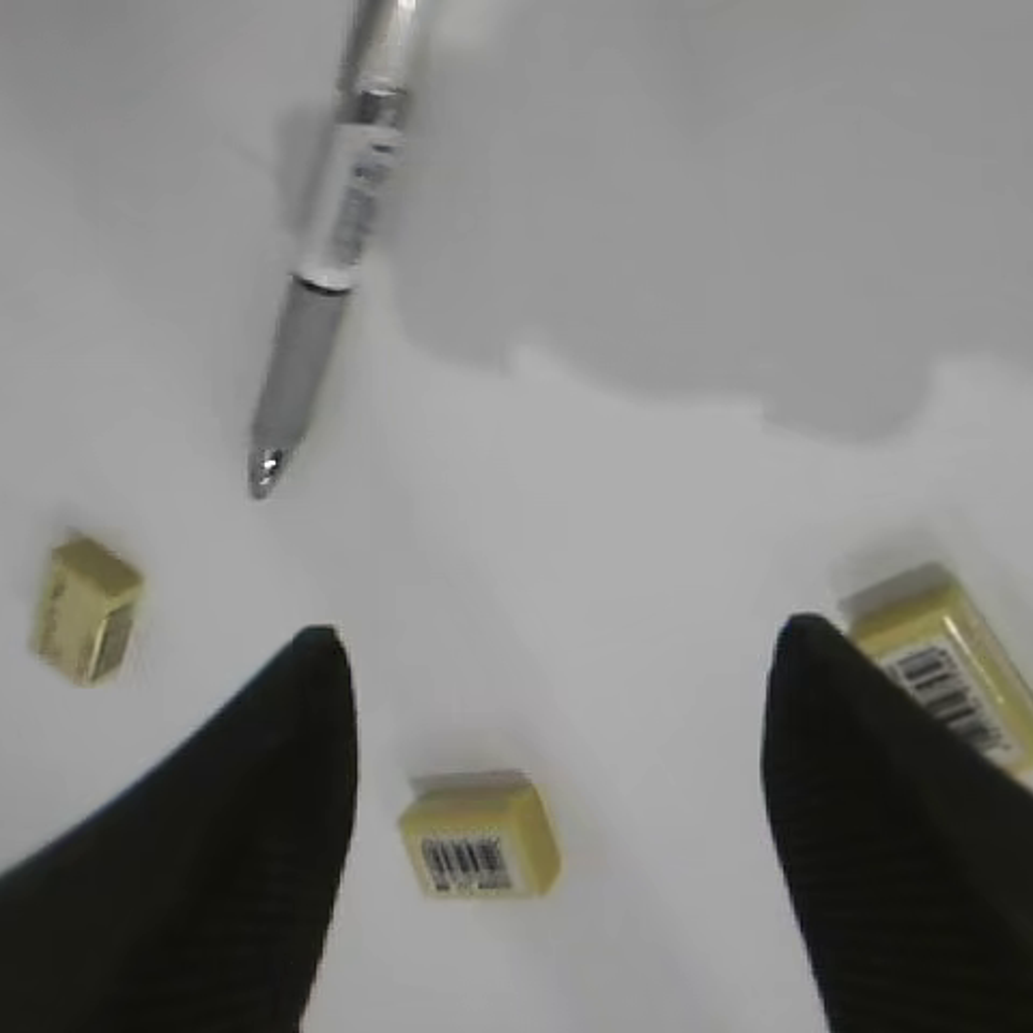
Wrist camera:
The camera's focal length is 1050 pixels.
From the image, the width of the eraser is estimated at 35 mm.
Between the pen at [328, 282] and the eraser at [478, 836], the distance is 122 mm.
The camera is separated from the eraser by 231 mm.
